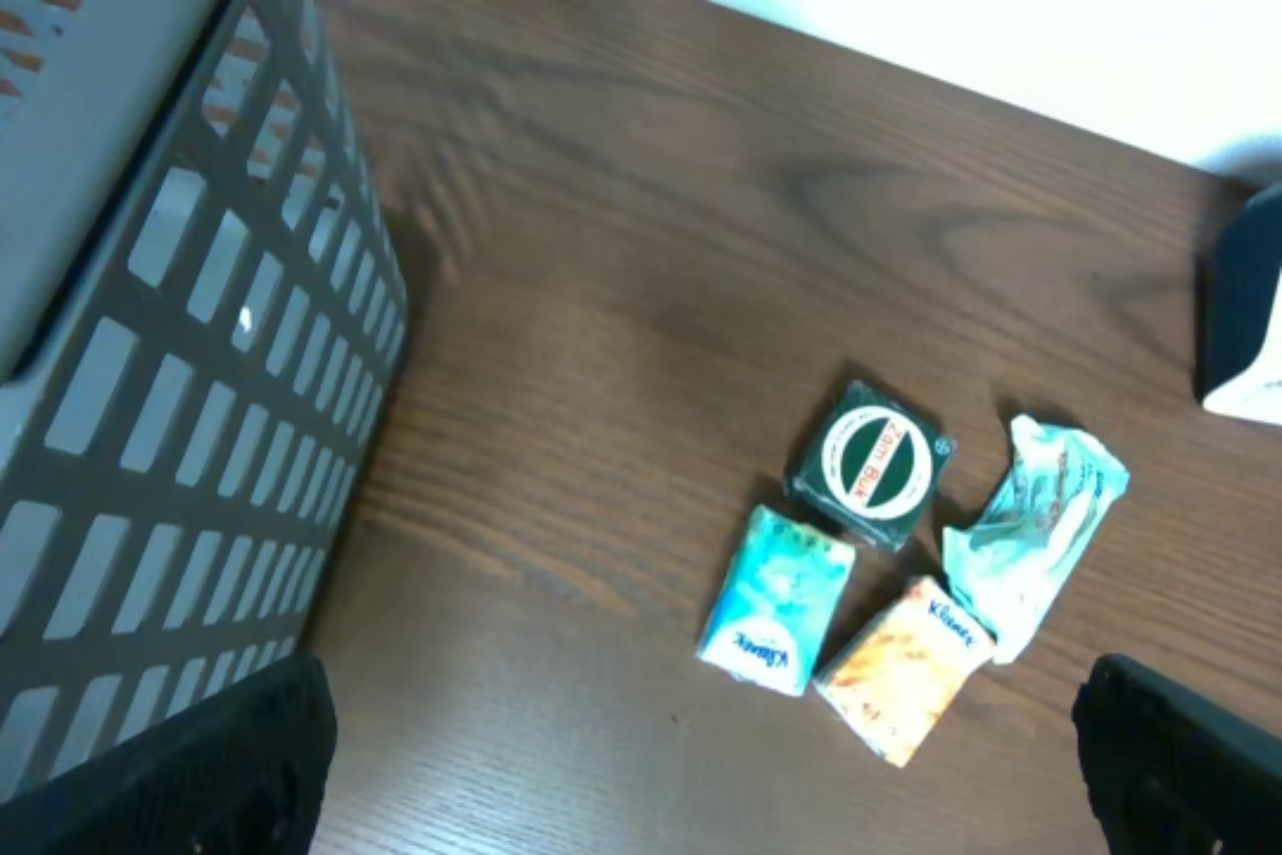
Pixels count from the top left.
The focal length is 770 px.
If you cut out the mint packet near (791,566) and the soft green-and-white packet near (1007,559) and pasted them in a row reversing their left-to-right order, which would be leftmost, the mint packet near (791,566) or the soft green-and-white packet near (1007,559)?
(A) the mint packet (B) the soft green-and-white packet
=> (B)
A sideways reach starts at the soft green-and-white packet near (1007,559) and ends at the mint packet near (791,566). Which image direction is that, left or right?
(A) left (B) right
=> (A)
